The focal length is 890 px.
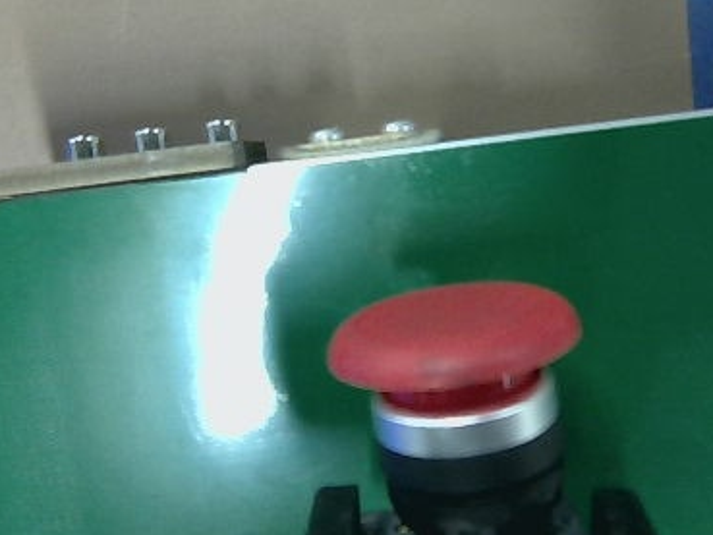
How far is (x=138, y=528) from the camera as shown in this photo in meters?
0.19

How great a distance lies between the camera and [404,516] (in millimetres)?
143

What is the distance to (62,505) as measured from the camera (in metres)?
0.19

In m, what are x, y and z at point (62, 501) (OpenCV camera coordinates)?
(-0.060, 0.048, 0.192)

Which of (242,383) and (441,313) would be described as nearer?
(441,313)

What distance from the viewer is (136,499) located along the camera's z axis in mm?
191

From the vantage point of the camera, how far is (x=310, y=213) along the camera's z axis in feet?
0.58

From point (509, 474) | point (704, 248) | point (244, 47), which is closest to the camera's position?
point (509, 474)

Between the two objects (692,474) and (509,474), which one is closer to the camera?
(509,474)

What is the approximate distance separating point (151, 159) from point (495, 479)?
9.6cm

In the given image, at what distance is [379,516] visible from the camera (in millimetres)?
154

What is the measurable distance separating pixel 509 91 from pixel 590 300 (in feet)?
0.27

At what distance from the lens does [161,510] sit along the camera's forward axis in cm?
19.1

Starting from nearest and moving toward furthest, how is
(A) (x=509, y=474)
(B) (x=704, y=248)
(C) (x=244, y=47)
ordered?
(A) (x=509, y=474), (B) (x=704, y=248), (C) (x=244, y=47)

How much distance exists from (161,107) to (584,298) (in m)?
0.13

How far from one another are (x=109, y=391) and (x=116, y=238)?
0.03 metres

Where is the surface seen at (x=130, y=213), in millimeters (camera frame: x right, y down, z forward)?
(-44, -11, 180)

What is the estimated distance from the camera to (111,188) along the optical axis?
0.590ft

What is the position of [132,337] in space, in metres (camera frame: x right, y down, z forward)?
(-0.045, 0.014, 0.184)

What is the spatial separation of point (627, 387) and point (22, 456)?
0.12 meters

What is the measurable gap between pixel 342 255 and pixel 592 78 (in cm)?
9.9

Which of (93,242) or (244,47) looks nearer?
(93,242)

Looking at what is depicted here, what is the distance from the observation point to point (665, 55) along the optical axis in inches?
9.09
